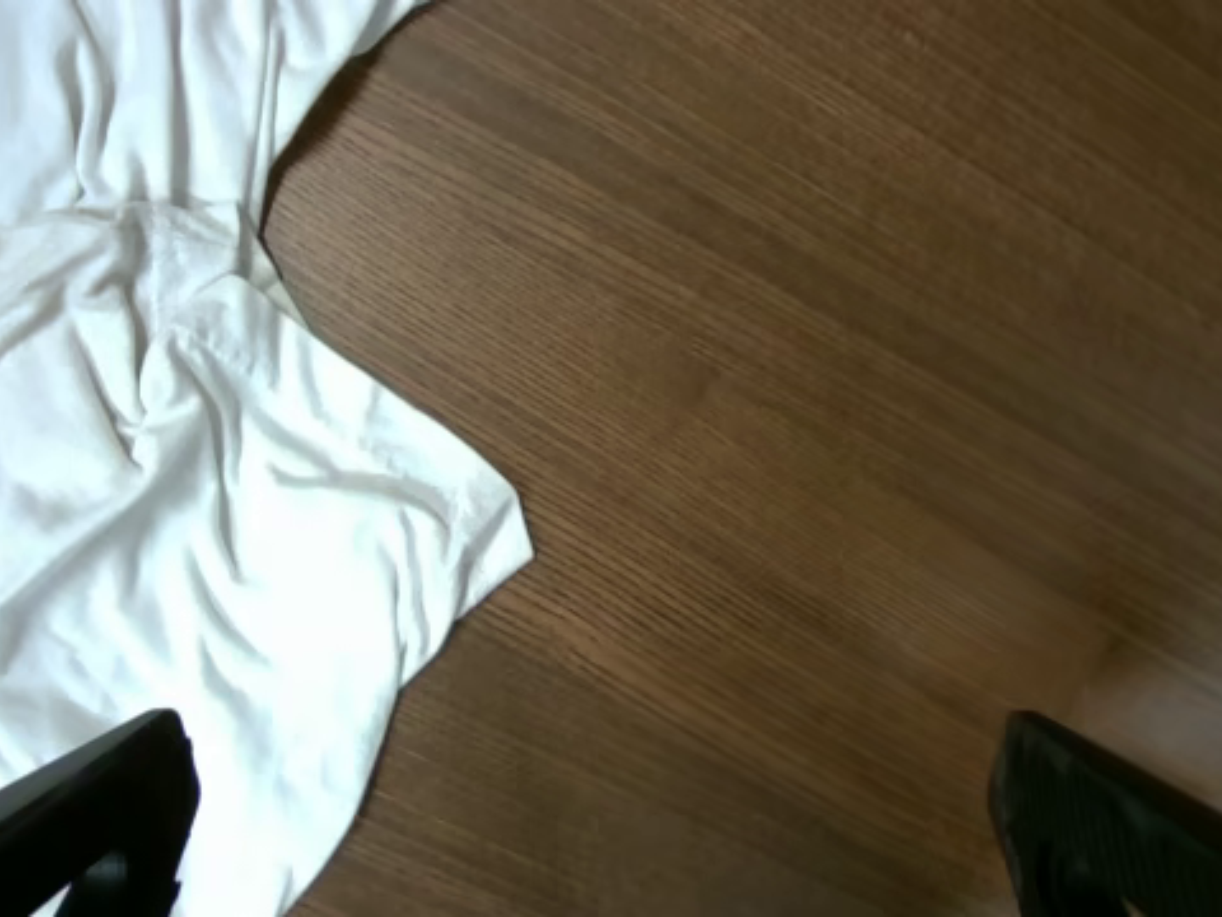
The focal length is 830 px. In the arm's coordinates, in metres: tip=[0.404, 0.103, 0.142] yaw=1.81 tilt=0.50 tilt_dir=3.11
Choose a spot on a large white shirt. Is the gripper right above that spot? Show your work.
Large white shirt: pixel (131, 518)
Spot straight below the gripper: (521, 582)
Offset right in the image ≈ -0.103 m
Offset up in the image ≈ 0.019 m
Image right, in the arm's axes = (cos(yaw), sin(yaw)) = (cos(1.81), sin(1.81)) = (-0.237, 0.972)
Image up, in the arm's axes = (-sin(yaw), cos(yaw)) = (-0.972, -0.237)
Move = offset right × image right + offset up × image up = -0.103 × (-0.237, 0.972) + 0.019 × (-0.972, -0.237) = (0.006, -0.105) m
New position = tip + move = (0.404, 0.103) + (0.006, -0.105) = (0.410, -0.002) m
Length of the move = √(0.006² + (-0.105)²) = 0.105 m
Lined up (within 0.02 m)? 0.105 ≥ 0.02, so no
